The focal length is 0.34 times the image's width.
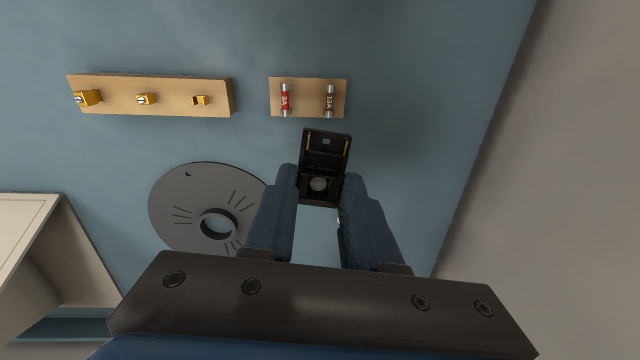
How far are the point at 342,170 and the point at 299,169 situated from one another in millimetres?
27

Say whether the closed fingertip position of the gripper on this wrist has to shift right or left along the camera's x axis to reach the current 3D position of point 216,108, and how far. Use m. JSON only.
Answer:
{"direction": "left", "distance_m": 0.081}

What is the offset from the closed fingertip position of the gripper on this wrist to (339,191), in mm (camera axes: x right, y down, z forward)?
(13, 3, -4)

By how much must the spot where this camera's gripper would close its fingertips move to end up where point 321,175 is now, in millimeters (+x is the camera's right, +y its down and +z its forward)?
(2, -7, -8)

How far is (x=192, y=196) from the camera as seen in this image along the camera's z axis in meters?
0.248

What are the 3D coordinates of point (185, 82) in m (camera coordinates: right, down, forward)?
(-0.101, -0.074, 0.178)

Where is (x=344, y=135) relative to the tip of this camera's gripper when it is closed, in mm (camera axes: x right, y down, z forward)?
(16, -31, -12)

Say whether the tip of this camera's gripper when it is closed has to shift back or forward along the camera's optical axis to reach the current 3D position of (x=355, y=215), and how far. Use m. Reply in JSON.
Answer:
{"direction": "back", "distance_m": 0.045}

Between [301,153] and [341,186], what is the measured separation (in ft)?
0.106

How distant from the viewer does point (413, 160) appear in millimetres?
236

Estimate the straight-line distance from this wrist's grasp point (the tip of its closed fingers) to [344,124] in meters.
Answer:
0.088

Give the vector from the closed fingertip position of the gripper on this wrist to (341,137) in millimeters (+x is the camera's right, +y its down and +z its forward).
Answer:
(14, -30, -12)

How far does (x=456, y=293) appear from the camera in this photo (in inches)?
2.59

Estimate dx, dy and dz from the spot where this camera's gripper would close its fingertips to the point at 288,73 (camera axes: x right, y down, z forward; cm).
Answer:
(-2.5, -9.2, 4.2)

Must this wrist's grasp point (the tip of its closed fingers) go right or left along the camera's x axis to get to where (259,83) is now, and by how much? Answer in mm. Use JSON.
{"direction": "left", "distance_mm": 50}

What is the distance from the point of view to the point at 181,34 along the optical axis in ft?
0.591

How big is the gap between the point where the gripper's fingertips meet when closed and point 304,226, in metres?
0.132

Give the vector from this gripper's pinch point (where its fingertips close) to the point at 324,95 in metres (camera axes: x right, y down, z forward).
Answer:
(0.005, -0.076, 0.047)

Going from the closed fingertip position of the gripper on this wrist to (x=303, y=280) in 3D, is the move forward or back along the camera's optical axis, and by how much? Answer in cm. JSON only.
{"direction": "back", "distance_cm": 9.2}

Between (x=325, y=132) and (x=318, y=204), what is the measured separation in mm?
49
